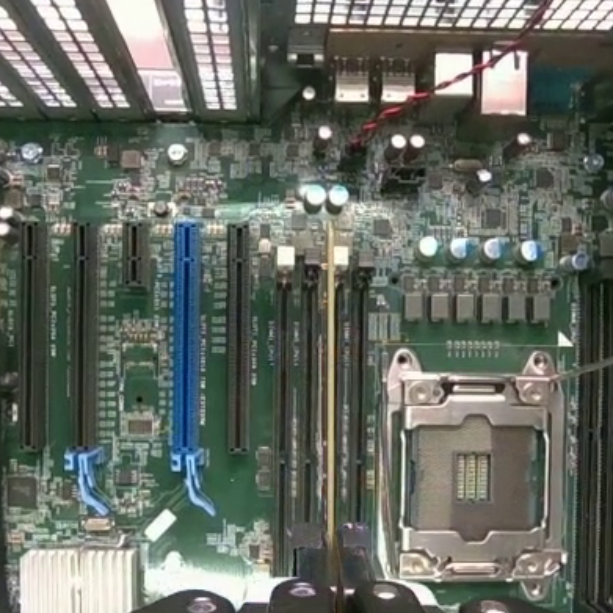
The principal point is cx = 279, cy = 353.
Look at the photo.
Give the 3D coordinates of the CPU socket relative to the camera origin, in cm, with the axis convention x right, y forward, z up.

(7.9, 25.0, -3.7)

